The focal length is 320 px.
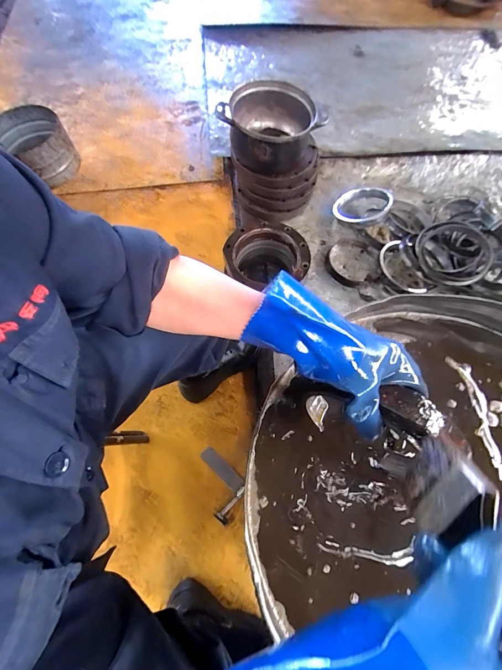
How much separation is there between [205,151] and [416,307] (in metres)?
1.023

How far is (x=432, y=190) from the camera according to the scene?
42.48 inches

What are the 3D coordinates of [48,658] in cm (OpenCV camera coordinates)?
(-18.0, 28.8, 28.3)

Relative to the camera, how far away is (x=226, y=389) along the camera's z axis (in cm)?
84.8

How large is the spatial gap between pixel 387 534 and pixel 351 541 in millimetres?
49

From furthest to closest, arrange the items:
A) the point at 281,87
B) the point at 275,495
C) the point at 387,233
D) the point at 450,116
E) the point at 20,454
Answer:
the point at 450,116 > the point at 387,233 > the point at 281,87 > the point at 275,495 > the point at 20,454

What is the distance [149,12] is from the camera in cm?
167.9

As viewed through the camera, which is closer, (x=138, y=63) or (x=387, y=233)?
(x=387, y=233)

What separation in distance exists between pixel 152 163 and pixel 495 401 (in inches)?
50.08

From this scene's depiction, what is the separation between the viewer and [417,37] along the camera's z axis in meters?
1.448

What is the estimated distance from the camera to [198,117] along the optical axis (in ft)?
4.183

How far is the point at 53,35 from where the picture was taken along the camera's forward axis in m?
1.594

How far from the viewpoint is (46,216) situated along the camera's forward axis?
0.808 feet

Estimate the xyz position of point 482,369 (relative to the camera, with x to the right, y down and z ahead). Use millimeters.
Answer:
(374, 55, 514)

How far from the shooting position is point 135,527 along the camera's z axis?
71.9 centimetres

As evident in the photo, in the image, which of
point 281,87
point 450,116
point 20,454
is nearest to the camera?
point 20,454

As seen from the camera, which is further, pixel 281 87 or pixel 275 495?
pixel 281 87

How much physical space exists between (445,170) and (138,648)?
138.7cm

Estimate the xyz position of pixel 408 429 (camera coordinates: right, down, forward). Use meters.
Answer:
(0.163, 0.098, 0.330)

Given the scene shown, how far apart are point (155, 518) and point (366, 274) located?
0.850 m

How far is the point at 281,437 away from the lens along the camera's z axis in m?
0.474

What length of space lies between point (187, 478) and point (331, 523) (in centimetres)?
42.9

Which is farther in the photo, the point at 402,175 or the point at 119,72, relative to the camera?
the point at 119,72
